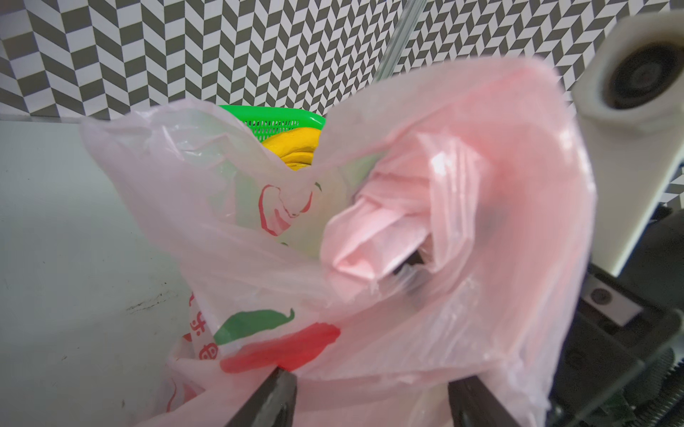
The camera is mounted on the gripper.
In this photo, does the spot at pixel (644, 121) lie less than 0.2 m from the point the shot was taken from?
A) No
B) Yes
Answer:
B
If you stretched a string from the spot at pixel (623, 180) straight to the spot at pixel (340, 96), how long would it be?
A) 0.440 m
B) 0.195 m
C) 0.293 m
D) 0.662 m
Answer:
D
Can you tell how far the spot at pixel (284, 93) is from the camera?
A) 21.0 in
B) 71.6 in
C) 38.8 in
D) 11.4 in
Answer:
A
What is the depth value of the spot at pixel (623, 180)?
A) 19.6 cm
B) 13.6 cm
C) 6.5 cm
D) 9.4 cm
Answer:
D
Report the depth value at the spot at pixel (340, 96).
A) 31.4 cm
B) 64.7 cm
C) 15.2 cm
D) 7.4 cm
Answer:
B
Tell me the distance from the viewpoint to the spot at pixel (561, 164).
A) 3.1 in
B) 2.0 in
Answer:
B
